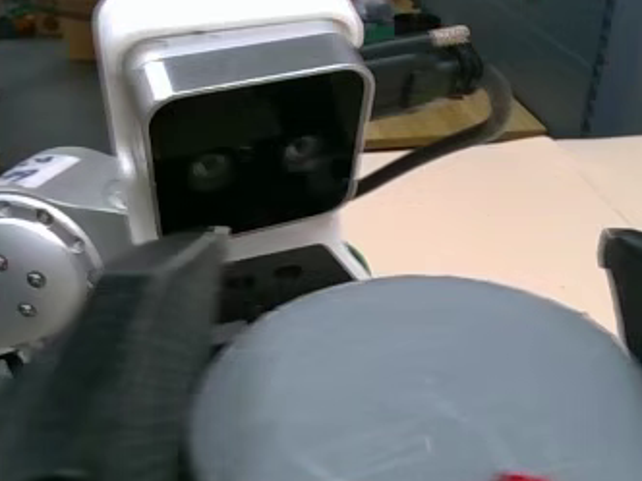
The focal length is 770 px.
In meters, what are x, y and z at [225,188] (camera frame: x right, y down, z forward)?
(-0.018, -0.011, 0.147)

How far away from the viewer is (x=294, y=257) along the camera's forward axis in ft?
0.556

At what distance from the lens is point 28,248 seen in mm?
228

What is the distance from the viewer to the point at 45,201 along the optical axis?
0.232 meters

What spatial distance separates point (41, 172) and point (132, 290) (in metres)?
0.186

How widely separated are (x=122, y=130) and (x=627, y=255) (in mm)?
89

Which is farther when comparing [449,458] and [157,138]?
[157,138]

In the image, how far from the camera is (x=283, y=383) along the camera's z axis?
79 mm

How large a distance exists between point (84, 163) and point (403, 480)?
21.0 centimetres

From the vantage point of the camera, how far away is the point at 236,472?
0.231ft

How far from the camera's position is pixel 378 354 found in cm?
8.2

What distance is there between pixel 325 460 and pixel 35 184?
194mm

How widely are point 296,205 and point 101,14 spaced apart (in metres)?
0.052

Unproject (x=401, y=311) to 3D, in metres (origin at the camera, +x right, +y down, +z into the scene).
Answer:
(0.009, 0.008, 0.087)

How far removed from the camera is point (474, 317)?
8.6cm

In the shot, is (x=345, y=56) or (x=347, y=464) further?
(x=345, y=56)

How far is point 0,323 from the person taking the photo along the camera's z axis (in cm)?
23.8

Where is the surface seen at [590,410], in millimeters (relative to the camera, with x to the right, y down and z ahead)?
(26, 16, 74)

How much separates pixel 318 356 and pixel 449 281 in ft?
0.067

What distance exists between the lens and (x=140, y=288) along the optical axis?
0.075 metres

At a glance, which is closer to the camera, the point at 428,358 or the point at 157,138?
the point at 428,358
